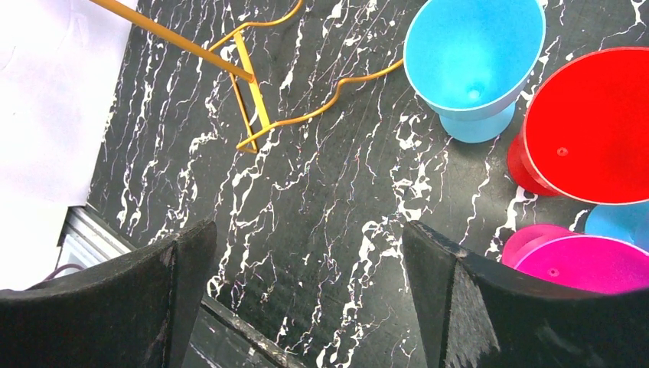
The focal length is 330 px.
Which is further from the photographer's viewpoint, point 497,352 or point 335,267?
point 335,267

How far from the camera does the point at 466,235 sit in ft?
1.162

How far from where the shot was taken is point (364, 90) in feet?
1.348

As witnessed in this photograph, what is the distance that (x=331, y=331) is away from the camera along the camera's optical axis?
420 mm

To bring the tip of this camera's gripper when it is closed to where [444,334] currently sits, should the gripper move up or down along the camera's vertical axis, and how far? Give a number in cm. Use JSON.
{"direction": "down", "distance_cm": 2.7}

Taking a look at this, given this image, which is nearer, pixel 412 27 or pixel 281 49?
pixel 412 27

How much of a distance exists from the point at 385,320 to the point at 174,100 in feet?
1.563

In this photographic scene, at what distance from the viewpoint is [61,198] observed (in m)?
0.661

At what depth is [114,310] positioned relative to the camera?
0.076m

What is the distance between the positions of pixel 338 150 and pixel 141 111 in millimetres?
404

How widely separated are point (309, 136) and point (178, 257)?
0.346 meters

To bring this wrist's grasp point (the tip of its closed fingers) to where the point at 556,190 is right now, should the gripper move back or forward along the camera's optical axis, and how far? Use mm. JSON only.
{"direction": "forward", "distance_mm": 37}

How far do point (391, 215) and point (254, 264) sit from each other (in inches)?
8.40

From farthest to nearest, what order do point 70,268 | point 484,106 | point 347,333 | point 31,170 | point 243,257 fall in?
point 70,268, point 31,170, point 243,257, point 347,333, point 484,106

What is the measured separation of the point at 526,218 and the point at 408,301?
0.154 meters

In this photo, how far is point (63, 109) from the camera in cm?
60.3

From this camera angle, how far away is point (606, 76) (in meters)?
0.190

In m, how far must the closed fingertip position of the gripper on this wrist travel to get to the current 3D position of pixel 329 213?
0.278

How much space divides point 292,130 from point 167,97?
0.866 feet

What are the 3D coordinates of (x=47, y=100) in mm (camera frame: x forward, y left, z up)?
(579, 490, 153)

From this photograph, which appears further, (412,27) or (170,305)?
(412,27)

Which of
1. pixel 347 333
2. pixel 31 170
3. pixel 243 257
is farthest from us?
pixel 31 170

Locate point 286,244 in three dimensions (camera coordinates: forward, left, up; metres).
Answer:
(0.453, 0.052, -0.077)

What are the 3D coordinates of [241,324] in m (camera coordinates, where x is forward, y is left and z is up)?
(0.487, 0.123, -0.202)

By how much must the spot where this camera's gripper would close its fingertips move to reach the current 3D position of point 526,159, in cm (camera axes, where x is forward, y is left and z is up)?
(5.1, -13.1, 3.4)

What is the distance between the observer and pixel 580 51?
12.40 inches

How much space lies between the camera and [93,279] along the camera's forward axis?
7.9 centimetres
